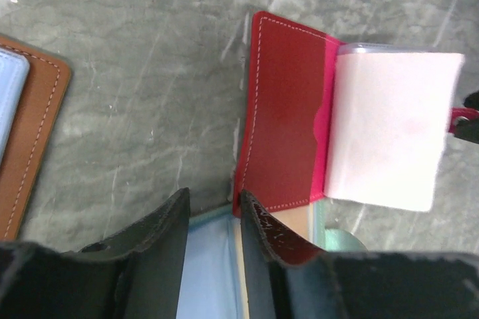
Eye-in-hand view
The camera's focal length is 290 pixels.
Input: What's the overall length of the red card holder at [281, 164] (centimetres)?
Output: 11
